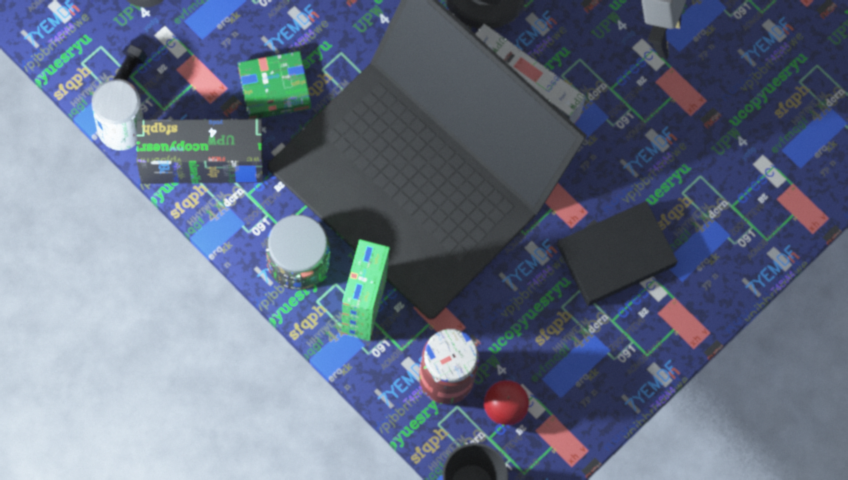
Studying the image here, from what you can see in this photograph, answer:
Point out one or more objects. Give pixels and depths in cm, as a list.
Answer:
- bolt (130, 62): 399.2 cm
- box (617, 253): 393.9 cm

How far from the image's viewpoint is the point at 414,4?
3.88 metres

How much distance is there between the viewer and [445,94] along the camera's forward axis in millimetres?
3948

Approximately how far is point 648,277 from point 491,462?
13.95 inches

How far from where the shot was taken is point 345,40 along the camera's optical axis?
4.04m

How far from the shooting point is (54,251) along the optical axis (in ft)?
16.09

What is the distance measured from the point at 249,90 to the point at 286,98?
0.05 metres

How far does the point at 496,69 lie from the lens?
3.85 metres

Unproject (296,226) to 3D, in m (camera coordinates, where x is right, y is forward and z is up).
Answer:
(-0.175, 3.860, 0.019)

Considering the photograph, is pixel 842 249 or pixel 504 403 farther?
pixel 842 249

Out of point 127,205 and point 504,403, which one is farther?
point 127,205

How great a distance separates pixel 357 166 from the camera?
3.98 meters

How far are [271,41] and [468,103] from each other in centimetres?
31.6

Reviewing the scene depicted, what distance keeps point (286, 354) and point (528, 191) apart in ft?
3.40

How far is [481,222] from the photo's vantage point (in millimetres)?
3960

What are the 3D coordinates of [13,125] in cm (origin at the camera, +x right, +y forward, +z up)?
(-72.4, 496.5, 20.2)

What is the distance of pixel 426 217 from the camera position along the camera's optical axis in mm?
3958
